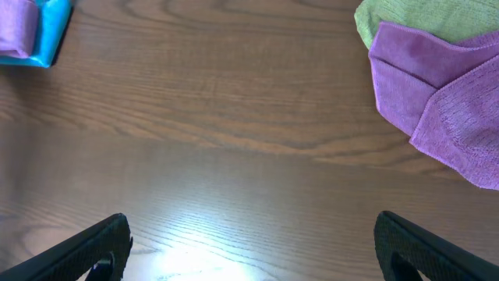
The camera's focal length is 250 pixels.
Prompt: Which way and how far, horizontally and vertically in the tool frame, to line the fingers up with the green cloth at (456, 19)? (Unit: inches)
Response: It's 10.1 in right and 3.0 in up.

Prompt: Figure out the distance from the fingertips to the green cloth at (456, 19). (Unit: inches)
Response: Looks like 15.0 in.

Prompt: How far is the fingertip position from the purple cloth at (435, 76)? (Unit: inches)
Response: Distance is 14.2 in.

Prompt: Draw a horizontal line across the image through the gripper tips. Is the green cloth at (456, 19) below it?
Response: No.

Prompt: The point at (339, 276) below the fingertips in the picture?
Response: Yes.

